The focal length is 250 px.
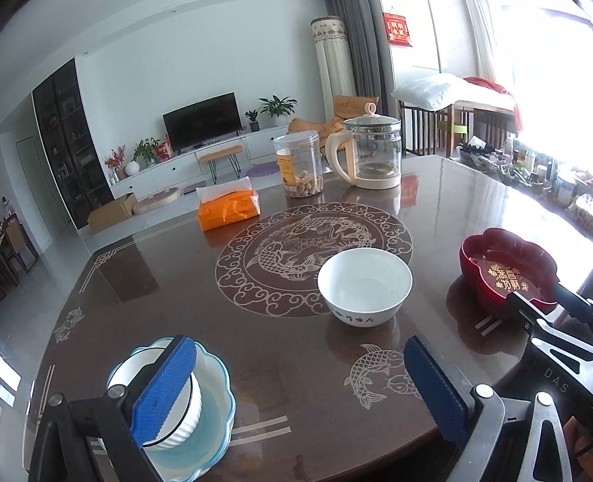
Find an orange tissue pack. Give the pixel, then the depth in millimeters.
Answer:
[229,208], 575 millimeters

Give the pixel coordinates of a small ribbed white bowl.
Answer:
(179, 410)

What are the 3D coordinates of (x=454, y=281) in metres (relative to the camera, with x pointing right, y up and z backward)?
(0.236, -0.056, -0.323)

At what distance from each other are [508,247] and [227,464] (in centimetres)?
49.7

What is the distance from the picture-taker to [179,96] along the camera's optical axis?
7.769 feet

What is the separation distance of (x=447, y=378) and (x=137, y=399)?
0.347ft

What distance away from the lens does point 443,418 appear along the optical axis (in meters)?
0.061

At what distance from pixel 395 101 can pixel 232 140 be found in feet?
5.923

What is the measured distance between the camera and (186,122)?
2.513 meters

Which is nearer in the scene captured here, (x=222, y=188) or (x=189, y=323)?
(x=189, y=323)

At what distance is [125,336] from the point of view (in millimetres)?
333

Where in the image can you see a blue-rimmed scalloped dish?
(208, 430)

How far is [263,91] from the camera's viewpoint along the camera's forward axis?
2.602 metres

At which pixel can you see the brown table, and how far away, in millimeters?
[179, 311], 367 millimeters

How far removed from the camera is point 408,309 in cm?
30.2

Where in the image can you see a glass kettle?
(371,155)

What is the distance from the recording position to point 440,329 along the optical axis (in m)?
0.265

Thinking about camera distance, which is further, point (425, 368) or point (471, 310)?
point (471, 310)

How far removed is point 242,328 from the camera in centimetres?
32.2

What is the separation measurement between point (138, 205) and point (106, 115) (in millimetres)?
1289

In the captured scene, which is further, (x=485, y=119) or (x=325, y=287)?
(x=485, y=119)

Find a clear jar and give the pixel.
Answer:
(298,163)

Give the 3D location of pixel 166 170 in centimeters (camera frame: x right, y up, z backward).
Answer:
(-149.0, 83.7, -257.2)
